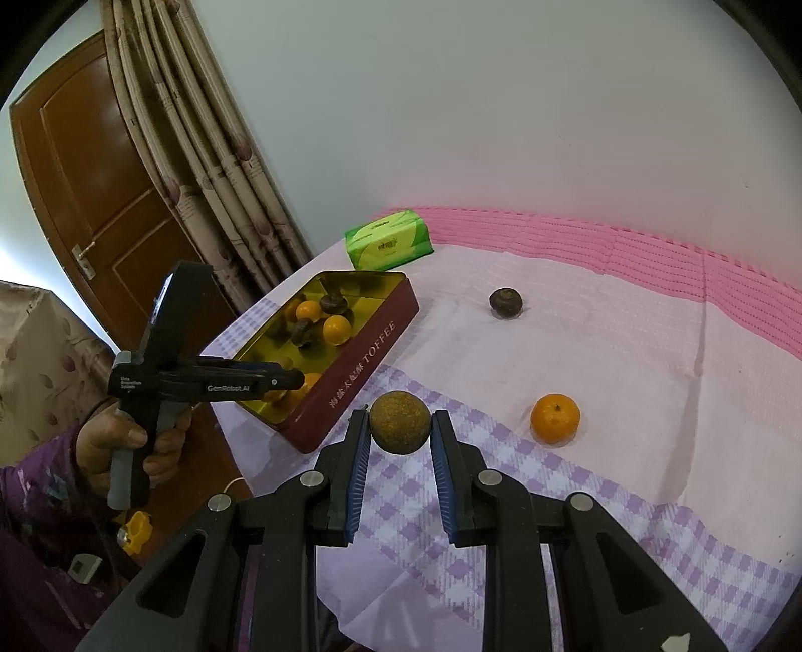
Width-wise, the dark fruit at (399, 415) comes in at 0.023 m.
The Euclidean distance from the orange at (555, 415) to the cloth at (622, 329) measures 0.144 m.
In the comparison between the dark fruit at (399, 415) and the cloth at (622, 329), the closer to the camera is the dark fruit.
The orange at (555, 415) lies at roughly 0.200 m from the camera.
